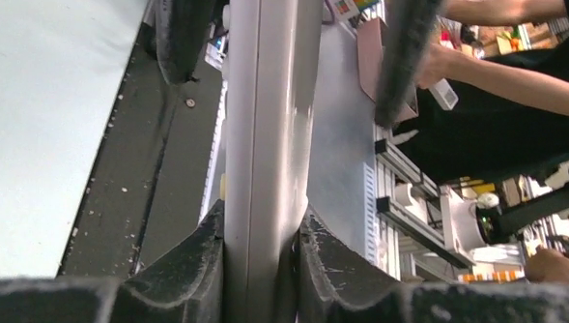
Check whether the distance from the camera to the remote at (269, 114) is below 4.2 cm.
nope

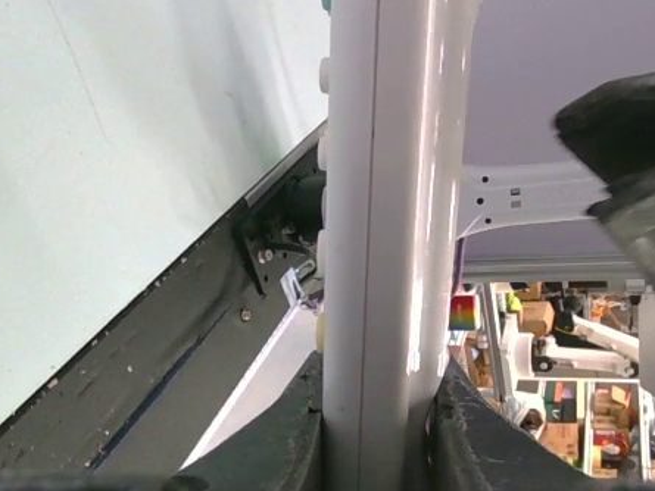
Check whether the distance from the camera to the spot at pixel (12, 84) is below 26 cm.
nope

